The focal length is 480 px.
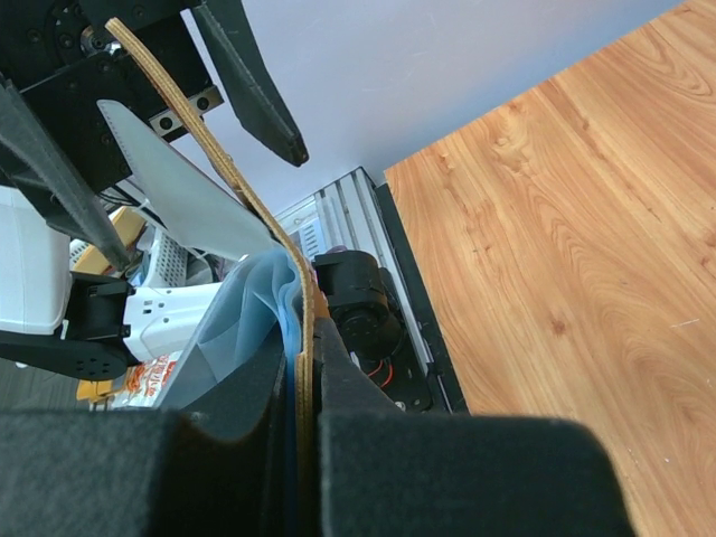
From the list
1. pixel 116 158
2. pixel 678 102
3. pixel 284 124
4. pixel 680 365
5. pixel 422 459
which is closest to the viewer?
pixel 422 459

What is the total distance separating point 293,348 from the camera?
111 millimetres

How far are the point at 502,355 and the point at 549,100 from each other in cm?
36.2

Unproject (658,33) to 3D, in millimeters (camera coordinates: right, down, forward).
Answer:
(378, -297, 625)

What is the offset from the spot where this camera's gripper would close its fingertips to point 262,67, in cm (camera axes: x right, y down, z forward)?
(-1.9, -9.1, 2.3)

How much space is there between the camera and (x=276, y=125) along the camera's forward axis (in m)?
0.173

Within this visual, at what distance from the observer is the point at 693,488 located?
38.9 cm

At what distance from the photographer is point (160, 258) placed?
0.750 m

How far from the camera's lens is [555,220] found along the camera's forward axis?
0.562 m

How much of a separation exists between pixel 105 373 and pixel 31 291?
0.120 meters

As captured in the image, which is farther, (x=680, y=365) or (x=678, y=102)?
(x=678, y=102)

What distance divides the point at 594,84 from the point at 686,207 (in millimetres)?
221

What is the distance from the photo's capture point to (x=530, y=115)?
65.7cm

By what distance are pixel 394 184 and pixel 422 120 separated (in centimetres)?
10.6

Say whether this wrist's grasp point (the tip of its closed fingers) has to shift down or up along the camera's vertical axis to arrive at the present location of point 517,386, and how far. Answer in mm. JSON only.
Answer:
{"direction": "down", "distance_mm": 99}

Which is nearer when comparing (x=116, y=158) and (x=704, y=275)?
(x=116, y=158)

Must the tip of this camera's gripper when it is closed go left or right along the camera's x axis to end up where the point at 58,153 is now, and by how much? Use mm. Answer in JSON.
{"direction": "left", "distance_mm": 83}

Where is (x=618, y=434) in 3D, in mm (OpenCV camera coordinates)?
(224, 144, 429)

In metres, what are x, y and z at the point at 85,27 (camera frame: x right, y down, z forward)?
(-0.107, -0.095, 0.181)

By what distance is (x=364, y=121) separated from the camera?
27.94 inches

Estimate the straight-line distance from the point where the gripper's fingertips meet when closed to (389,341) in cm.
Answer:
39.1

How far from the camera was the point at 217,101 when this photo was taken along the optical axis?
0.746ft

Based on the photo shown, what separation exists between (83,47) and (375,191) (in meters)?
0.572

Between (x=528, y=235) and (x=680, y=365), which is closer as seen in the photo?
(x=680, y=365)

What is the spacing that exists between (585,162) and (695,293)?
0.197 meters

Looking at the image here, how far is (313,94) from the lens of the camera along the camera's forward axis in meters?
0.660

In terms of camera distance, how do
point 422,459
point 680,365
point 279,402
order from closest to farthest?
point 422,459
point 279,402
point 680,365
